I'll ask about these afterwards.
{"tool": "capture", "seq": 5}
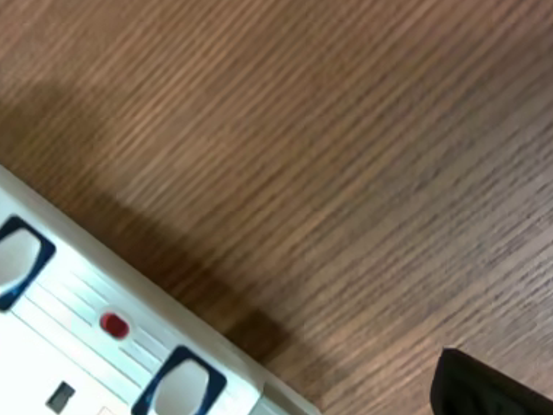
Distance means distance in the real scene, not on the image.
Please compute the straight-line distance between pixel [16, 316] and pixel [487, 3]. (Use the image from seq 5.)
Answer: 144 millimetres.
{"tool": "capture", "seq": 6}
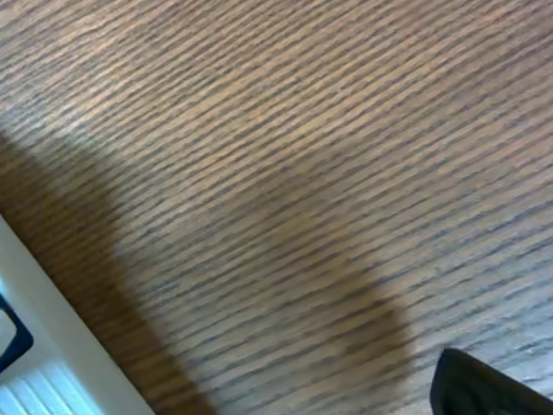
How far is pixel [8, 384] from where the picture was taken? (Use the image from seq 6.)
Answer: 96 millimetres.
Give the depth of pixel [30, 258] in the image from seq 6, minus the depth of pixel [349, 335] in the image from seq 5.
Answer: -24 millimetres.
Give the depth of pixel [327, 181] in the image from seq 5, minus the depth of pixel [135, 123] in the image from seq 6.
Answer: 20 millimetres.
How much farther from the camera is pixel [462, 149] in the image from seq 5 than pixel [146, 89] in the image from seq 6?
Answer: 21 millimetres.
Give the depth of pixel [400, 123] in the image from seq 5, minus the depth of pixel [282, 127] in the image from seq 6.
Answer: 20 millimetres.
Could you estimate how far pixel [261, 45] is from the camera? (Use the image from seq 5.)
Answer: 129 millimetres.
